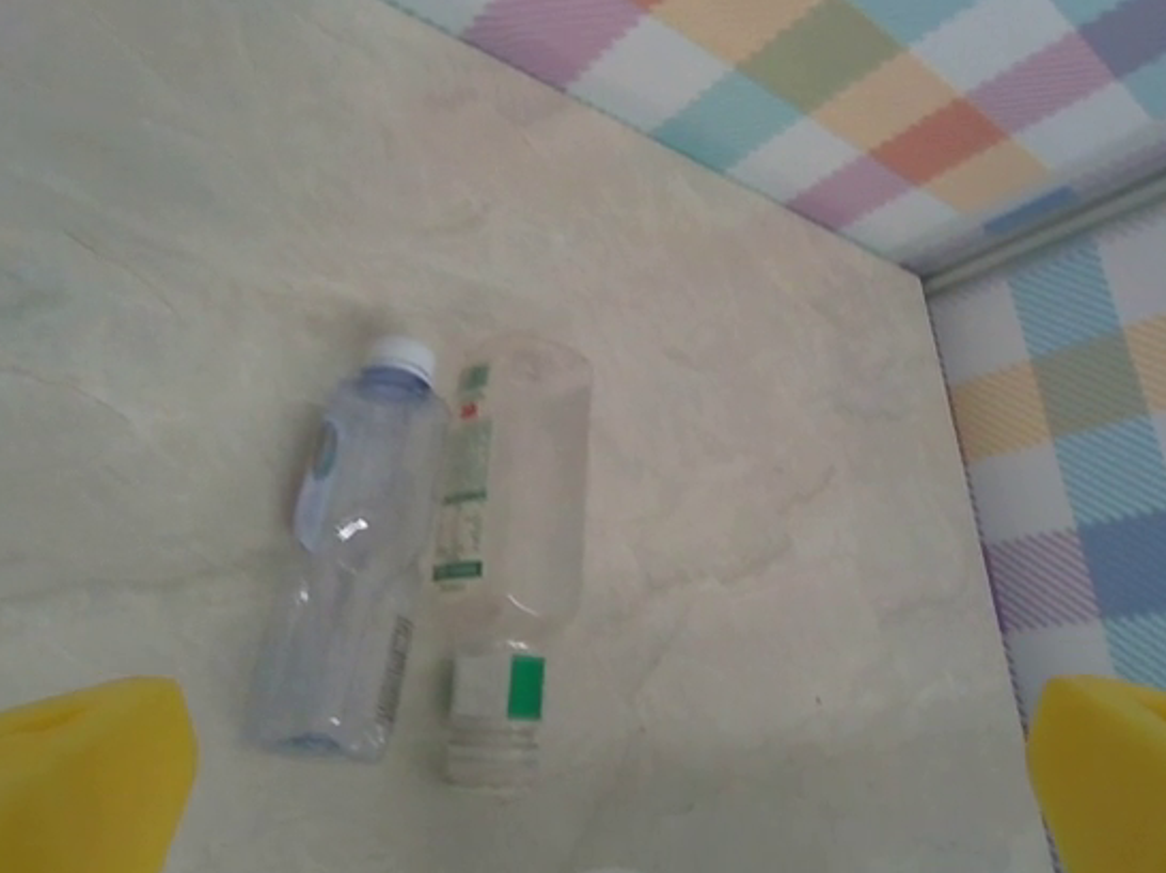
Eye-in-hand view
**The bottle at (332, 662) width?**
The width of the bottle at (332, 662) is 5.2 centimetres.

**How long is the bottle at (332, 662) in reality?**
The longest side of the bottle at (332, 662) is approximately 17.7 centimetres.

